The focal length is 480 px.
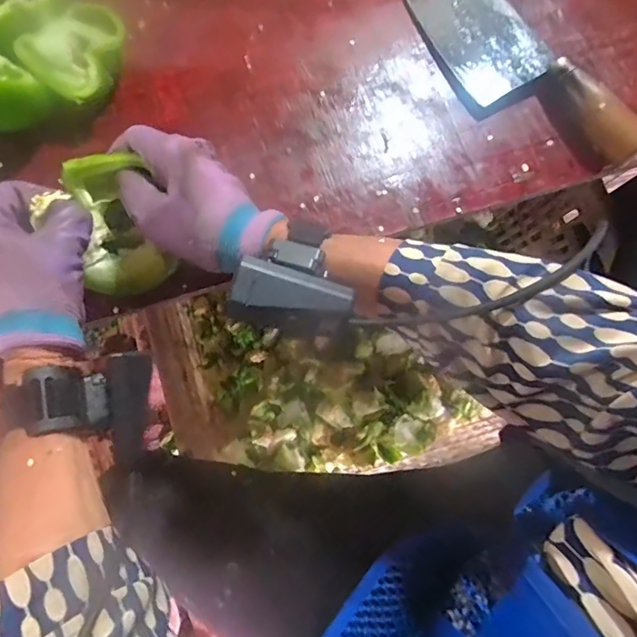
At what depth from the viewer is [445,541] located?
0.394 metres

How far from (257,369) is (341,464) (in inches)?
6.10

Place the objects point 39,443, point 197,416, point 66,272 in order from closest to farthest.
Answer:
point 39,443 → point 66,272 → point 197,416

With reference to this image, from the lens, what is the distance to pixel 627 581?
0.234 m

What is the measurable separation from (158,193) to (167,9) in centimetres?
24.8

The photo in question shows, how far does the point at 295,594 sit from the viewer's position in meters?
0.384

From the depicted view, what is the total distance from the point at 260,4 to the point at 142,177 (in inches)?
9.68

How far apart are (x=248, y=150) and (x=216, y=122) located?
0.130ft

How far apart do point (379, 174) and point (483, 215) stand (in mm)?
87

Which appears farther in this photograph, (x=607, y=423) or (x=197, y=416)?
(x=197, y=416)

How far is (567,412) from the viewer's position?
0.938ft

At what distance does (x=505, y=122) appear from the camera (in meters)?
0.394

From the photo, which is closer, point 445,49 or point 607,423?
point 607,423

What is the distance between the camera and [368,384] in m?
0.585

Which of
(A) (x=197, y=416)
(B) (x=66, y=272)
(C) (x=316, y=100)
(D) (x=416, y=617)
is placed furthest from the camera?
(A) (x=197, y=416)

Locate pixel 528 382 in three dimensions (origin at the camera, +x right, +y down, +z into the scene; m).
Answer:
(0.113, 0.034, 0.277)

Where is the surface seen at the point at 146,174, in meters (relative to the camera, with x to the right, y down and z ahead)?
(-0.105, -0.088, 0.285)

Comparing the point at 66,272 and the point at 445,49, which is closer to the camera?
the point at 66,272

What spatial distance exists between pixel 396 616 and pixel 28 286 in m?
0.333

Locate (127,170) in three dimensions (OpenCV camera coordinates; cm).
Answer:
(-11.7, -9.1, 28.6)

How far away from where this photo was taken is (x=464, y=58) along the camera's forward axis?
1.347 feet

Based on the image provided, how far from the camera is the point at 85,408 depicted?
0.272 metres

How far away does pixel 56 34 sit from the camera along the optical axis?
14.38 inches
